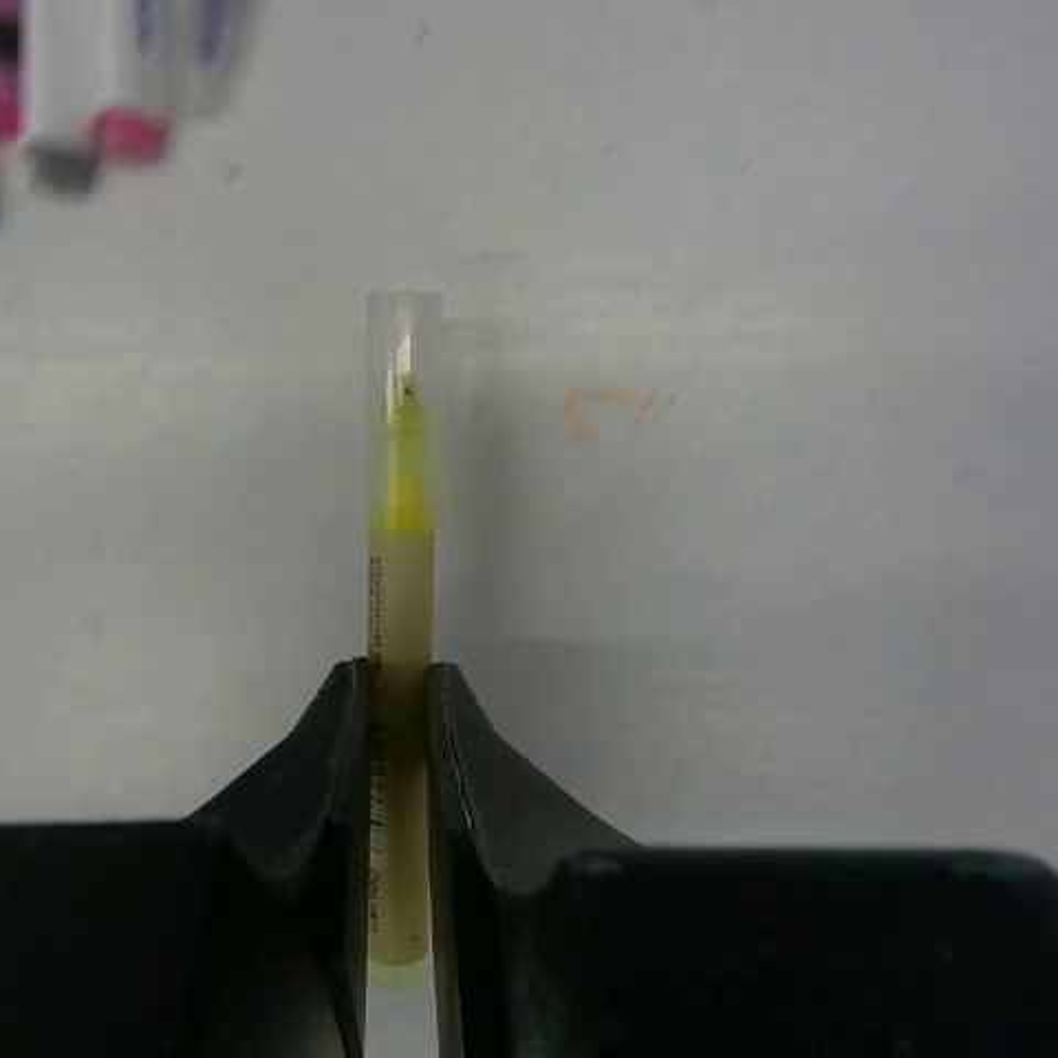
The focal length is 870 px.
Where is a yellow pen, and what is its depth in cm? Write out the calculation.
Position in the image: (404, 320)
Opposite edges: (369, 640), (430, 640)
Size in pixels = 430 - 369 = 61 px
Actual size ~ 1.0 cm
Depth = focal length * actual size / size in pixels = 870 * 1.0 / 61 = 14.3 cm
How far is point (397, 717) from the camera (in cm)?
14.0
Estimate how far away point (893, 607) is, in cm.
16.1
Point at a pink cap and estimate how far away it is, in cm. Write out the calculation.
Position in the image: (131, 137)
Opposite edges: (93, 134), (168, 134)
Size in pixels = 168 - 93 = 75 px
Actual size ~ 1.4 cm
Depth = focal length * actual size / size in pixels = 870 * 1.4 / 75 = 16.2 cm
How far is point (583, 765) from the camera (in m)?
0.172
